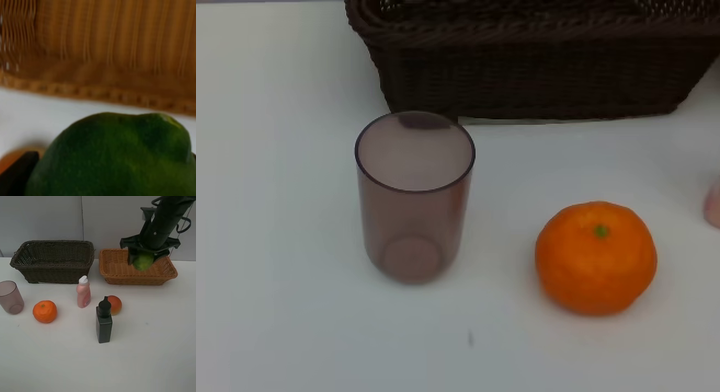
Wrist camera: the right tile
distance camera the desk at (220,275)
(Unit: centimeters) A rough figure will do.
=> 44
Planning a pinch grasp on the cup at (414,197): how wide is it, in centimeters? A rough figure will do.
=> 6
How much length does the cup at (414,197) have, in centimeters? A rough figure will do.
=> 11
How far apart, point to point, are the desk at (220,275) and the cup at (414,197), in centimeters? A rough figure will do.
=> 16
